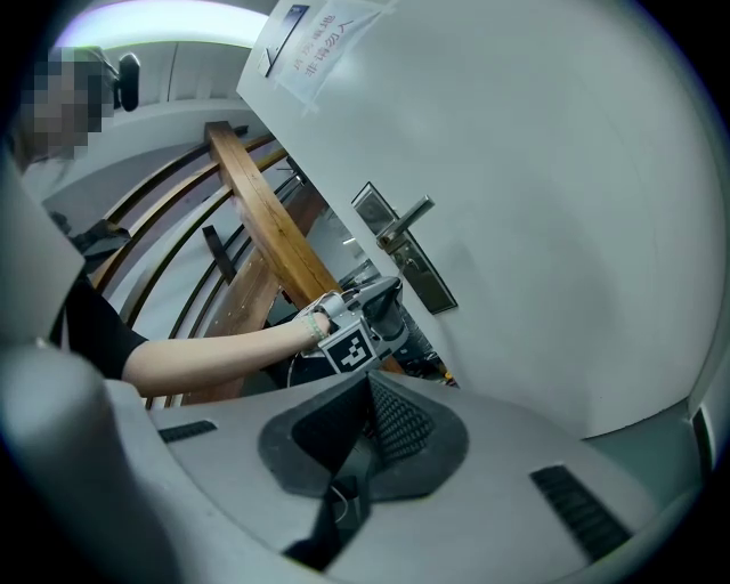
camera range to the surface at [310, 201] (cm): 103.7
the surface at [238, 222] → the surface at [454, 285] length (cm): 258.0
closer one (the surface at [422, 317], the surface at [488, 222]): surface at [488, 222]
sensor-to-surface at [238, 222] distance (cm): 189.0
viewer distance to the surface at [454, 224] (cm): 29.4
